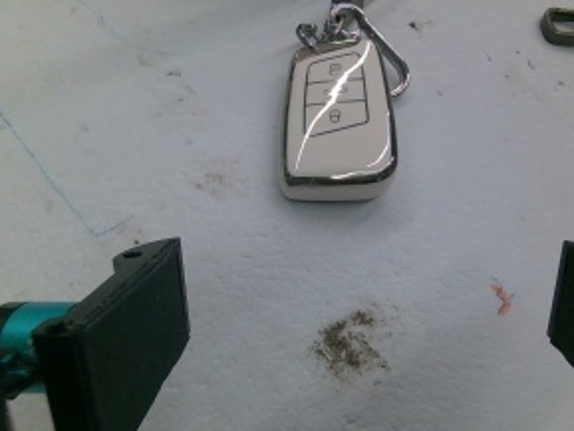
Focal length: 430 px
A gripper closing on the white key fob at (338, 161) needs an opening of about 37 millimetres.
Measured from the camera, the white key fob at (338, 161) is 145 millimetres away.
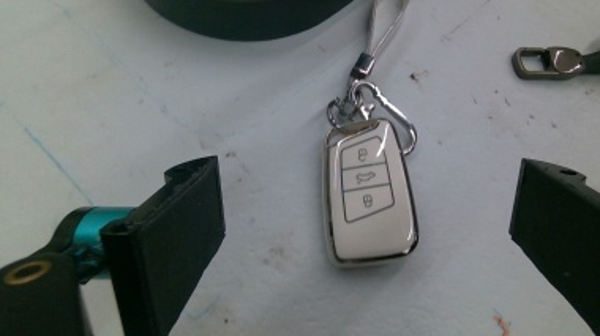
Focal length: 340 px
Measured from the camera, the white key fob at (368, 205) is 155 millimetres away.
